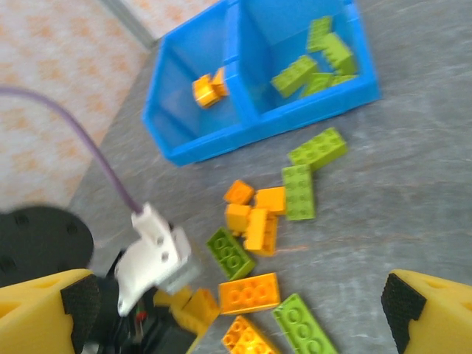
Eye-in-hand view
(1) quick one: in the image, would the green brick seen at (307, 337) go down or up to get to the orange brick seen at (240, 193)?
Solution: up
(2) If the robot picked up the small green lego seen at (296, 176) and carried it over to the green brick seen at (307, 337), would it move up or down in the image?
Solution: down
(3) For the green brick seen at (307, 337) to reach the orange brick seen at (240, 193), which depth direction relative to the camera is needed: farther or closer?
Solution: farther
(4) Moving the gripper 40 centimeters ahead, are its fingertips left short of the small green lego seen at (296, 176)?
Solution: No.
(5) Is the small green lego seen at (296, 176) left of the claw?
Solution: No.
